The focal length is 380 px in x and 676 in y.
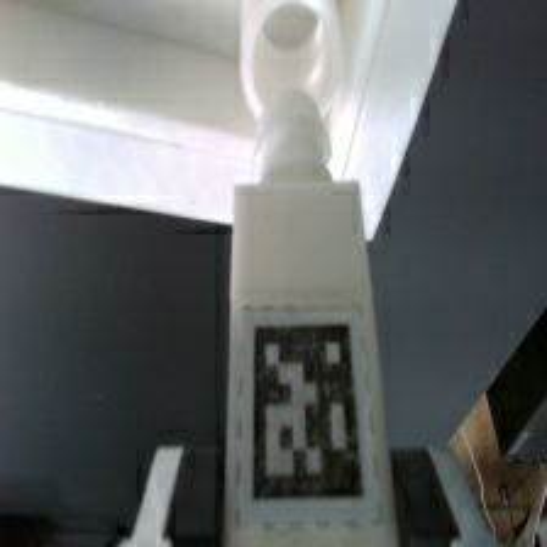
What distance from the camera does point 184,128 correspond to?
13.3cm

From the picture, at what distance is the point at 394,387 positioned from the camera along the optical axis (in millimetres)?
280

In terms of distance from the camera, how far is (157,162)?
138 millimetres

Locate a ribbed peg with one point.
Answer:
[289, 86]

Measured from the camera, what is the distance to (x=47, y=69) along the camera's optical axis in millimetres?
127

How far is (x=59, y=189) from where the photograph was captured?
0.463ft

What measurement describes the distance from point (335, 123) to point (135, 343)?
0.520 ft

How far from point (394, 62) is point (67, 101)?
0.11m

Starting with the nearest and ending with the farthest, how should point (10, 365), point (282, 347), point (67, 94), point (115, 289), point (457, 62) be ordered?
point (282, 347)
point (67, 94)
point (457, 62)
point (115, 289)
point (10, 365)

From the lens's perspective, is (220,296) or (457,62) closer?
(457,62)

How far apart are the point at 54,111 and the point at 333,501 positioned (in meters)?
0.11

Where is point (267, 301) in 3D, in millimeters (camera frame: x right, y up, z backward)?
(-2, -4, -76)

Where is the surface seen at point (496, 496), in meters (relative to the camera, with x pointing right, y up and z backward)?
(1.284, -0.750, -2.263)

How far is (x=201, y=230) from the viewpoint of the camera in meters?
0.20

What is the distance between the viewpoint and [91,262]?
0.20 metres

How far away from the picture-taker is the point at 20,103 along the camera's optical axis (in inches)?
4.91

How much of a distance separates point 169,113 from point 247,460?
86 millimetres
